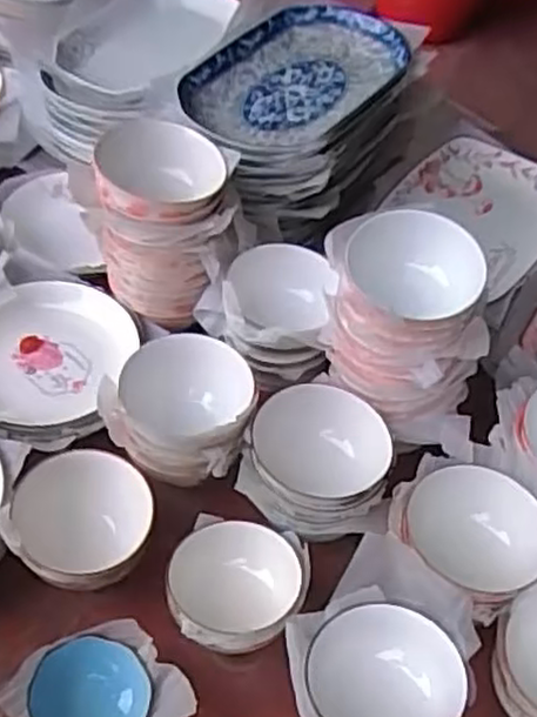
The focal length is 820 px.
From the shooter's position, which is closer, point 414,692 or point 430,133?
point 414,692

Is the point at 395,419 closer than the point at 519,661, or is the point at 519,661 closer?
the point at 519,661

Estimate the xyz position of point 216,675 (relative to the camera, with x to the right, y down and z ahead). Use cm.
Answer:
(-4.7, 28.9, 71.8)

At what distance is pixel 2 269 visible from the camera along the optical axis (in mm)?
958

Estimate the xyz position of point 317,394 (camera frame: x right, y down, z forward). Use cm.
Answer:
(4.8, 3.7, 79.5)

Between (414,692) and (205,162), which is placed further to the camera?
(205,162)

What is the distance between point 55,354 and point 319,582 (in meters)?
0.39

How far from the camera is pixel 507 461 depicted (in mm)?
742

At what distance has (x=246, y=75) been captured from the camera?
1061 millimetres

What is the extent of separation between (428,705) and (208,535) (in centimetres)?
24.3

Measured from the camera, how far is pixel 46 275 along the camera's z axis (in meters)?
0.96

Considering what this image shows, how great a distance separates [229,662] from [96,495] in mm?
196

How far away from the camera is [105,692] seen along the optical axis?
0.65 metres

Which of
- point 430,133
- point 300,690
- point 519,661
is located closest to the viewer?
point 300,690

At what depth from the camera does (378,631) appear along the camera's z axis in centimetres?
66.4

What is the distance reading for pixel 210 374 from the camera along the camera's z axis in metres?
0.81

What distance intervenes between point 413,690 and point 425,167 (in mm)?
679

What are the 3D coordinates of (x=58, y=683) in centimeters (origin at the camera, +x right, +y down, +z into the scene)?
(-17.4, 26.9, 64.9)

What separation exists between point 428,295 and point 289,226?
235 mm

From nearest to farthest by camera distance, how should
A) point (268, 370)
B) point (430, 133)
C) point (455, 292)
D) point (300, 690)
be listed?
point (300, 690) < point (455, 292) < point (268, 370) < point (430, 133)

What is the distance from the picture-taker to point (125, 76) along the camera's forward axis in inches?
48.41

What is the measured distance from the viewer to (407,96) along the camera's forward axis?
108.0 centimetres

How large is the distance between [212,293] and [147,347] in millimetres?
120
